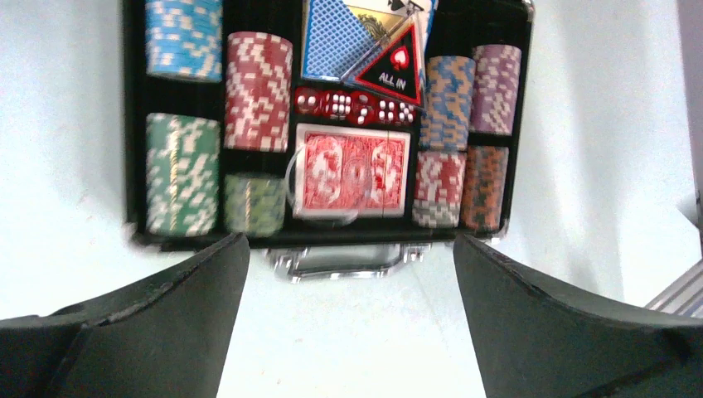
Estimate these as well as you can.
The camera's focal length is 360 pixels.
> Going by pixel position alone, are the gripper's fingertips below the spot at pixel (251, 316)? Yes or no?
No.
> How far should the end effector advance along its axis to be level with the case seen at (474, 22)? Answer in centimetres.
20.3 cm or so.
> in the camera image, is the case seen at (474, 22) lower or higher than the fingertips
The case seen at (474, 22) is higher in the camera image.
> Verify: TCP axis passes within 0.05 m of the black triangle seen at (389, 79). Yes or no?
Yes.
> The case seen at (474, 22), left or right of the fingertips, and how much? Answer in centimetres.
Best guess: 9.8 cm to the right.
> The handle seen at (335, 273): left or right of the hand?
Left.
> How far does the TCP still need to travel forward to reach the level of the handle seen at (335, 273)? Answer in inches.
2.3 in more.
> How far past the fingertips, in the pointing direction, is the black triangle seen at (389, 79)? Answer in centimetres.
Around 14.5 cm to go.
